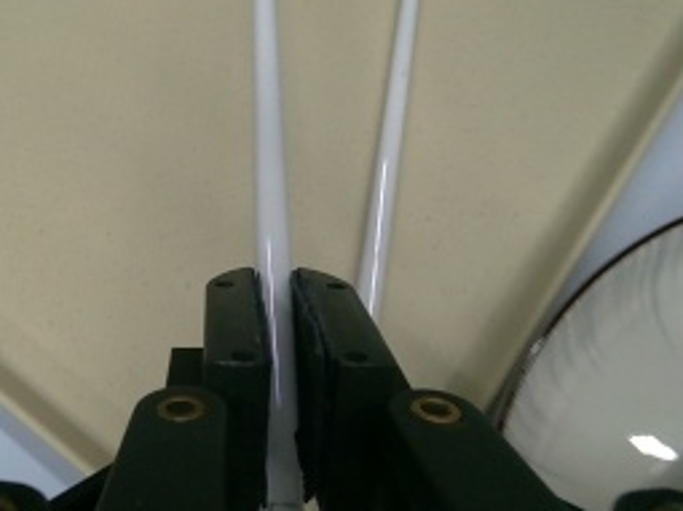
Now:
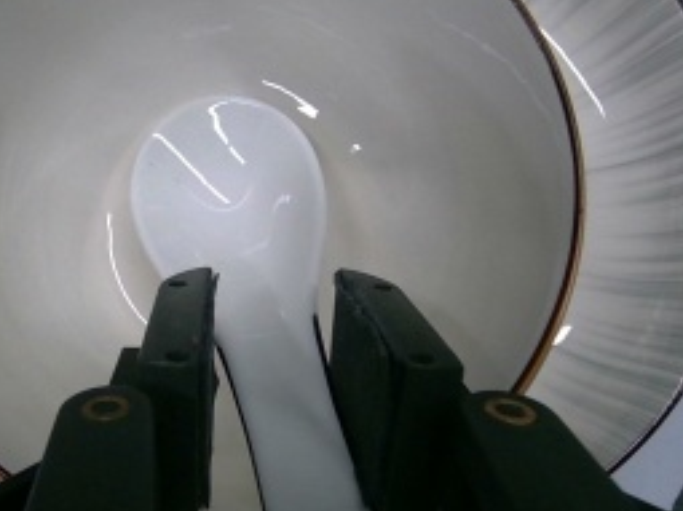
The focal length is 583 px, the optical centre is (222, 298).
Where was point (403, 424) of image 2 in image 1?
on the gripper
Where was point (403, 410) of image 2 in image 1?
on the gripper
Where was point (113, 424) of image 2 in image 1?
on the gripper
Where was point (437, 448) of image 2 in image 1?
on the gripper
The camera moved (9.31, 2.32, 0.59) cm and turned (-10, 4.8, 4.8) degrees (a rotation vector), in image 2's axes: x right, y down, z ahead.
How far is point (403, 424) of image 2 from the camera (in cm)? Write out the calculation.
In image 1: it moves with the camera, so can't triangulate
Estimated depth ≈ 7.8 cm
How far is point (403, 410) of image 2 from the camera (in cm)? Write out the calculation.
In image 1: it moves with the camera, so can't triangulate
Estimated depth ≈ 7.8 cm
